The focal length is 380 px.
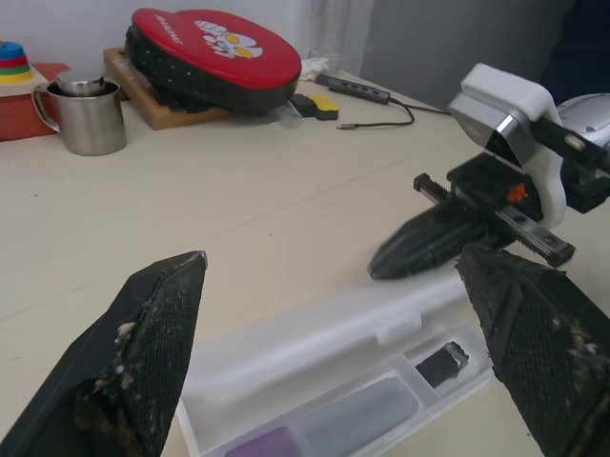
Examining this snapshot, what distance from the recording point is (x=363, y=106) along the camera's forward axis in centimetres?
67.0

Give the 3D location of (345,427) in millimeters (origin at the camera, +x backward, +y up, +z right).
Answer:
(-218, -115, 24)

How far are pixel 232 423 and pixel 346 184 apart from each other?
0.968 ft

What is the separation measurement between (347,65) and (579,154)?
2.686 feet

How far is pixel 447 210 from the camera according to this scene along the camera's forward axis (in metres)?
0.23

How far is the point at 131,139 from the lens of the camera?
476 millimetres

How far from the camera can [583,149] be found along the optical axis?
0.15 m

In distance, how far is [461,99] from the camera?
0.18 m

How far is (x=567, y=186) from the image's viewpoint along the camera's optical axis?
0.718 ft

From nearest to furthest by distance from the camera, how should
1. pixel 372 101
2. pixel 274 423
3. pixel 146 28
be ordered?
pixel 274 423, pixel 146 28, pixel 372 101

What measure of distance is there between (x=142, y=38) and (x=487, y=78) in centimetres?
44.2

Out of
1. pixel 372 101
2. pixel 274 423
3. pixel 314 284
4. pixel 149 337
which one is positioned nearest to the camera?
pixel 149 337

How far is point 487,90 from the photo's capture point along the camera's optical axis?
0.17m

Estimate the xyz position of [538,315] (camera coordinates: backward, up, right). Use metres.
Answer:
(-0.070, -0.016, 0.044)

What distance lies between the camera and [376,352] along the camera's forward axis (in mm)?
259

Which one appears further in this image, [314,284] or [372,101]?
[372,101]

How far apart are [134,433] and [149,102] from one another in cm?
52.5

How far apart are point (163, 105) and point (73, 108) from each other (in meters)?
0.13

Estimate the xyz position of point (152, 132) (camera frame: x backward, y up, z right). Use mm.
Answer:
(-497, 130, -203)

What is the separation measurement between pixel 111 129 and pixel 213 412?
0.35 metres

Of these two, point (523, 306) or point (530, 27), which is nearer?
point (523, 306)

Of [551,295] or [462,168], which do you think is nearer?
[551,295]

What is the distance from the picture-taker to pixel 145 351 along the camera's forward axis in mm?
64
